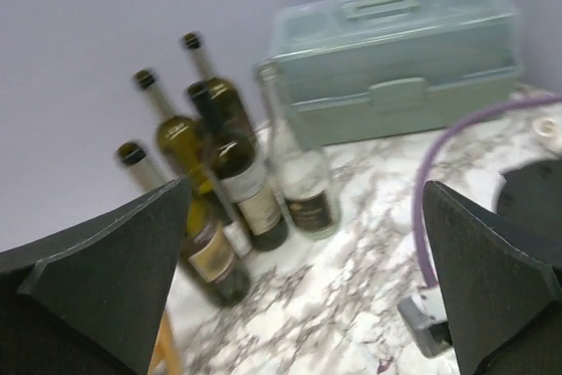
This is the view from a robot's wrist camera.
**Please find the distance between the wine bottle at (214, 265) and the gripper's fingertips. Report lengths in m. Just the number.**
0.39

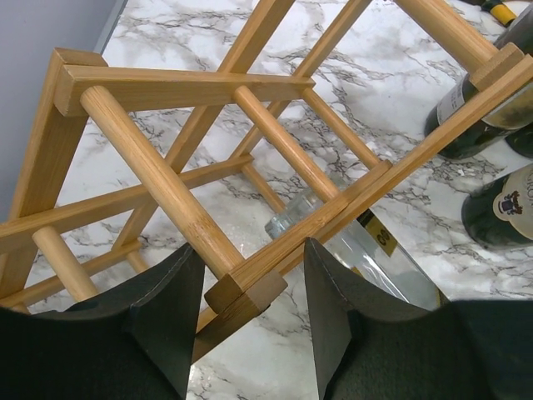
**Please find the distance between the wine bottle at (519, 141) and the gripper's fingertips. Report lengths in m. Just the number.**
0.39

